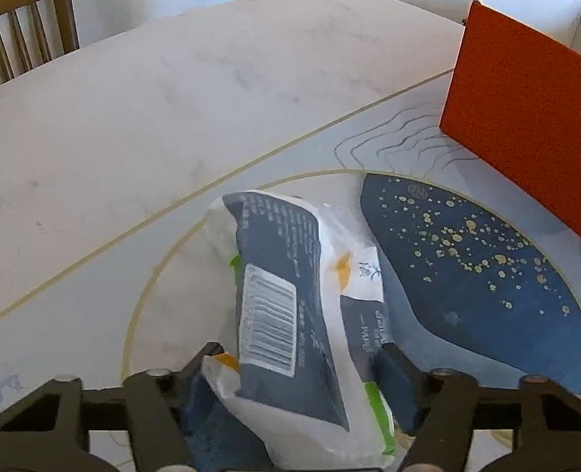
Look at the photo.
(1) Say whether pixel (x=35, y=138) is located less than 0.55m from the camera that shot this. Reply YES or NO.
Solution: YES
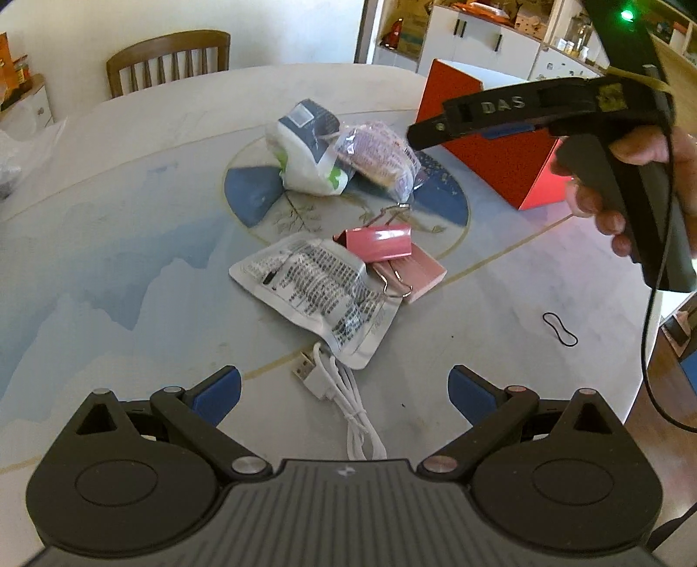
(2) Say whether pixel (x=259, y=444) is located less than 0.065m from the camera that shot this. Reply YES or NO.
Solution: NO
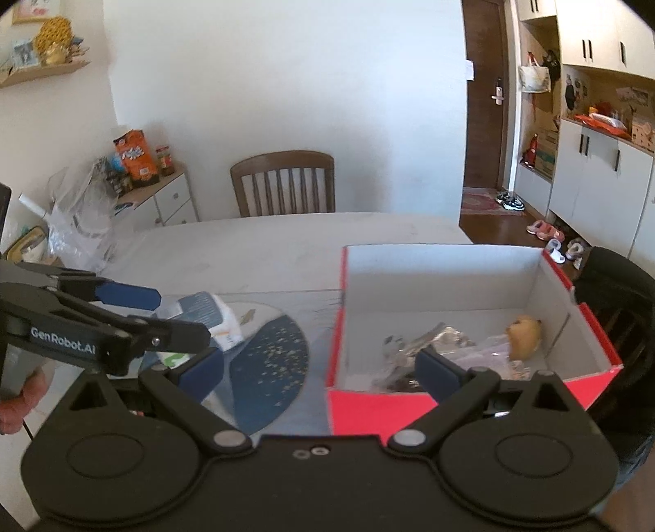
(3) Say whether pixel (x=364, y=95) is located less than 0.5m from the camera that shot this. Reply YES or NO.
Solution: NO
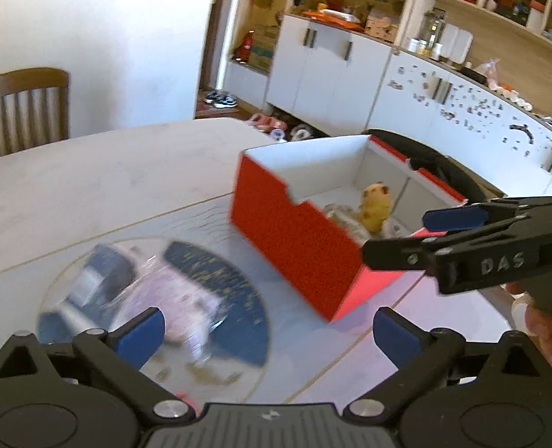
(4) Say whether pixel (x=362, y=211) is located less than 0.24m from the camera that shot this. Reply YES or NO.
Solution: NO
